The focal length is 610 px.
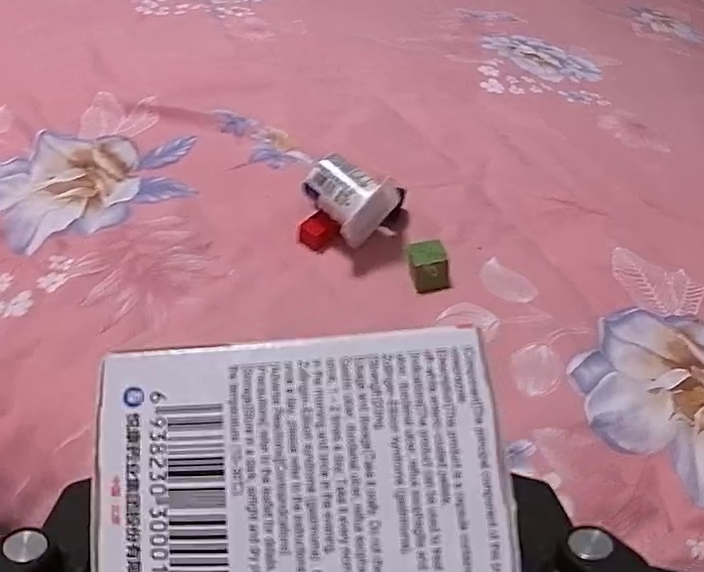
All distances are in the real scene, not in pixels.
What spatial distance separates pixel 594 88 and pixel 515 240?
50.1cm

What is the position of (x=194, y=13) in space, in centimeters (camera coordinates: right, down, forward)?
(-27.1, -48.1, 96.9)

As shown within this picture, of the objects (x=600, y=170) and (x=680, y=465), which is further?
(x=600, y=170)

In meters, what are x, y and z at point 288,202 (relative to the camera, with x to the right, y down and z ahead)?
(-0.060, -0.080, 0.573)

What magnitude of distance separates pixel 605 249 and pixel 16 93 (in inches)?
29.33

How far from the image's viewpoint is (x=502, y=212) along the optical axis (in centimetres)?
60.4

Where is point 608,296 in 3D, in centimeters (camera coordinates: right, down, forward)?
(23.4, 1.0, 52.0)

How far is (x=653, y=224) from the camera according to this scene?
2.032 feet

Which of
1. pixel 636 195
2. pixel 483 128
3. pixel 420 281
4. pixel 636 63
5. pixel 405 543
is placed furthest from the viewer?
pixel 636 63

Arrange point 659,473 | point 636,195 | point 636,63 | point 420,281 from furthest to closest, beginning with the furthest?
point 636,63
point 636,195
point 420,281
point 659,473

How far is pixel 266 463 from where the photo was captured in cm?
7.7

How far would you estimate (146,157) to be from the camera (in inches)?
23.81

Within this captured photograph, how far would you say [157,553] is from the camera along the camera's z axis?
7.2 centimetres

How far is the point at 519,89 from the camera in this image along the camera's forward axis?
0.852 meters

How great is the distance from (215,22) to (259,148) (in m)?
0.447

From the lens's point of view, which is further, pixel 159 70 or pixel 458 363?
pixel 159 70

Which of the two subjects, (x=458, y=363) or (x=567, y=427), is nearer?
(x=458, y=363)

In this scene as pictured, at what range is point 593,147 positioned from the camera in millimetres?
741

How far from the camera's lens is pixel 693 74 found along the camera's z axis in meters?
1.078

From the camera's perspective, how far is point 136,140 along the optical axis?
628 mm

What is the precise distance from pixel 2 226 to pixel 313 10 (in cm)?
73.7

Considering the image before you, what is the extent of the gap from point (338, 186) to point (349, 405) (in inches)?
17.15
